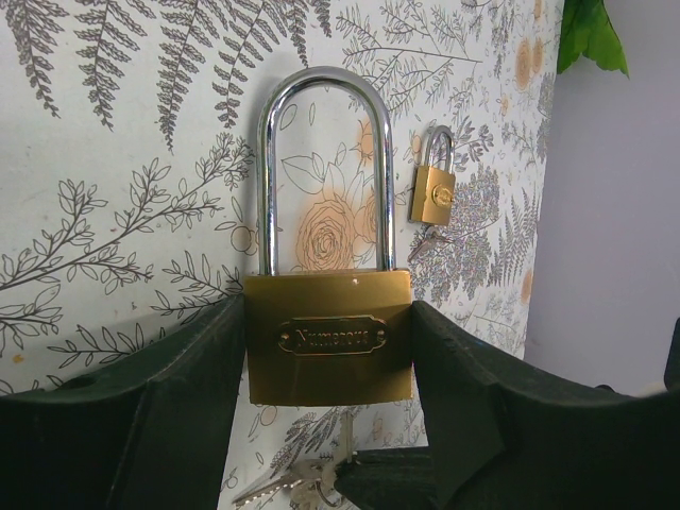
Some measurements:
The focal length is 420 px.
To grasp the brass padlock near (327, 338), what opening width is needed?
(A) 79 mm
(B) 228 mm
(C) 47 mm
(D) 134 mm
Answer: (C) 47 mm
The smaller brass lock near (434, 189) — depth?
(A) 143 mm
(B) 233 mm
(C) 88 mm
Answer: (B) 233 mm
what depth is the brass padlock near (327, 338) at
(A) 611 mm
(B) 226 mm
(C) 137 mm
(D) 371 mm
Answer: (C) 137 mm
